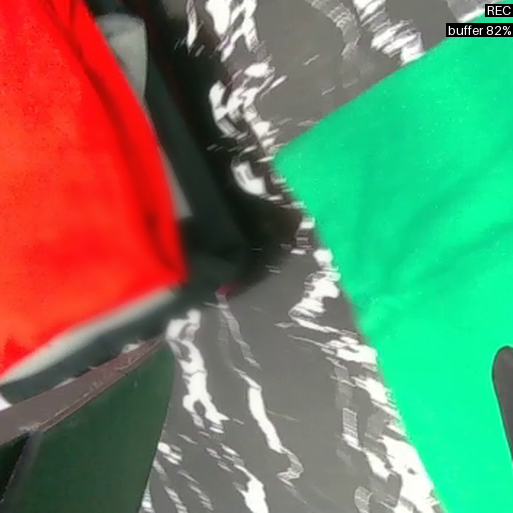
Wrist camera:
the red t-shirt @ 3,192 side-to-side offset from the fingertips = left by 19.0 centimetres
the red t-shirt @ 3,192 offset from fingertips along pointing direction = 16.4 centimetres
